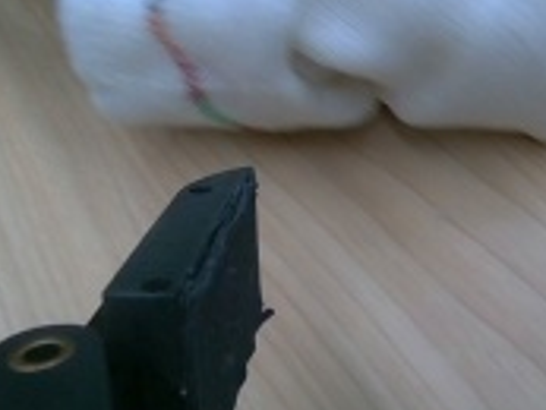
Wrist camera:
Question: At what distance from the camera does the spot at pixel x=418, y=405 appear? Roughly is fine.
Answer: 15cm

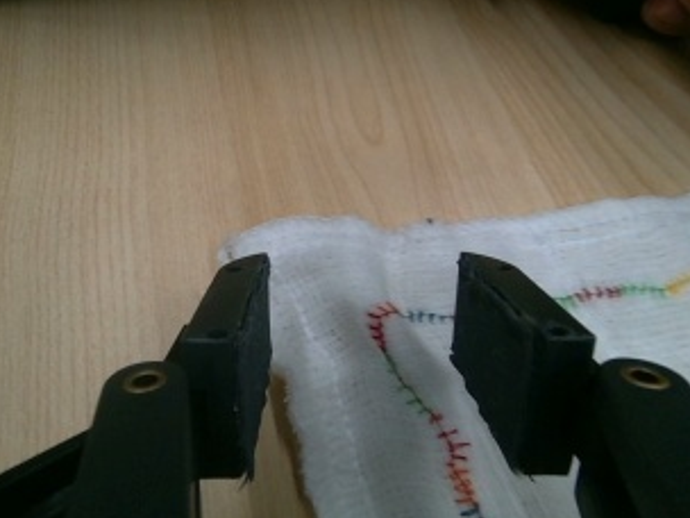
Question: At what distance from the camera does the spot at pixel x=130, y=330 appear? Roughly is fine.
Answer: 12cm

